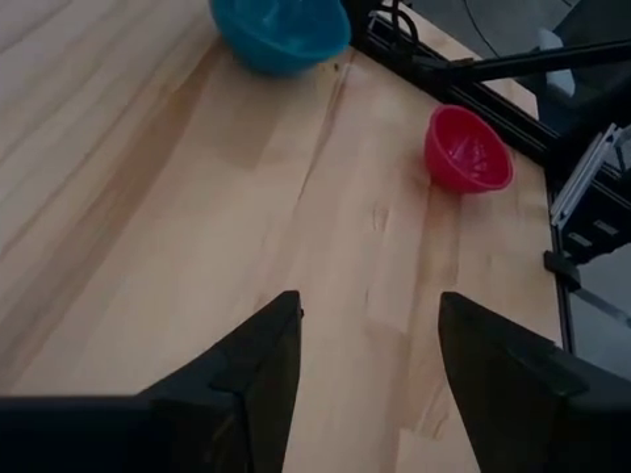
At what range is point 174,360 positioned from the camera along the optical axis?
288mm

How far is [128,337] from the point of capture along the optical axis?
28.4 centimetres

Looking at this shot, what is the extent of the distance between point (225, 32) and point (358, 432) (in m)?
0.384

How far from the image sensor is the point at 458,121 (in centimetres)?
51.5

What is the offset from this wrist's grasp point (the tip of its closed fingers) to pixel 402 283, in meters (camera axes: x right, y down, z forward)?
(0.068, 0.025, 0.298)

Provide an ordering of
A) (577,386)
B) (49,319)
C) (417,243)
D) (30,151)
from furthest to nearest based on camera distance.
(417,243) > (30,151) > (49,319) > (577,386)

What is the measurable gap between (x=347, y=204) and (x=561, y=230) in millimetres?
350

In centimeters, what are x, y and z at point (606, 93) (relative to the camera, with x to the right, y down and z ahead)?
(37.2, -18.3, 51.9)

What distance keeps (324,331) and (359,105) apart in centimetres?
29.4

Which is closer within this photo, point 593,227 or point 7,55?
point 7,55

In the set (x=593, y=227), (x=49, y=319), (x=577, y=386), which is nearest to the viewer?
(x=577, y=386)

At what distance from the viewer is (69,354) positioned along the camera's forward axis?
0.266 metres

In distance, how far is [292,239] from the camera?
1.236 ft

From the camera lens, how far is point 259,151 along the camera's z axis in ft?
1.348

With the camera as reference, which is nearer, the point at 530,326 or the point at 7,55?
the point at 7,55

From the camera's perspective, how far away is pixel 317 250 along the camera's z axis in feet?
1.254

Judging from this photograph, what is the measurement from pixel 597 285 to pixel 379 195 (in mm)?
1981

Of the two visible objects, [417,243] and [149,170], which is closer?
[149,170]

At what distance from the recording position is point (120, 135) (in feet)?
1.166

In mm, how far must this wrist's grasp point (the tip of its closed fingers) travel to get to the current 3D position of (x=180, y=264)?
244

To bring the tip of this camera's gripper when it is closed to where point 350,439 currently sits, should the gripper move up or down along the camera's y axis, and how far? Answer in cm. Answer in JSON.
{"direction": "down", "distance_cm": 12.9}

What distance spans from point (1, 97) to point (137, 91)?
0.097m

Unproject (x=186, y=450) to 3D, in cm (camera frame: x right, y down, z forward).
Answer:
(-1.3, 2.1, 4.2)

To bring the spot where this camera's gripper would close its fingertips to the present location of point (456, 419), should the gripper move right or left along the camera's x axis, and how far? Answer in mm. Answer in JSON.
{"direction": "right", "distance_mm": 105}

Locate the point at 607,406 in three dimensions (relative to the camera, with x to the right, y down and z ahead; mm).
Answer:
(37, 22, 51)

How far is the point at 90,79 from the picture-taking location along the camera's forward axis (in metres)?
0.369

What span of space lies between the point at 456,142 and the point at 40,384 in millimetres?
477
